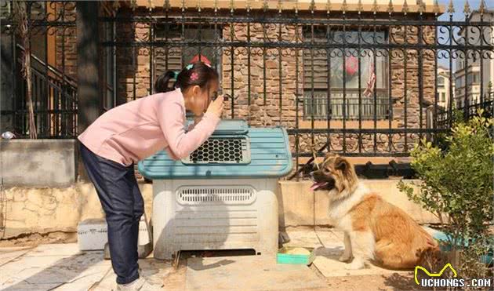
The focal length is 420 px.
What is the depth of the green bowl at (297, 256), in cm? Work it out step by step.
Edge pixels: (276, 254), (313, 256)
Actual size ≈ 36.7 cm
Size in pixels = sqrt((313 - 276)^2 + (256 - 254)^2) = 37 px
Distance = focal length * actual size / size in pixels = 420 * 36.7 / 37 = 416.6 cm
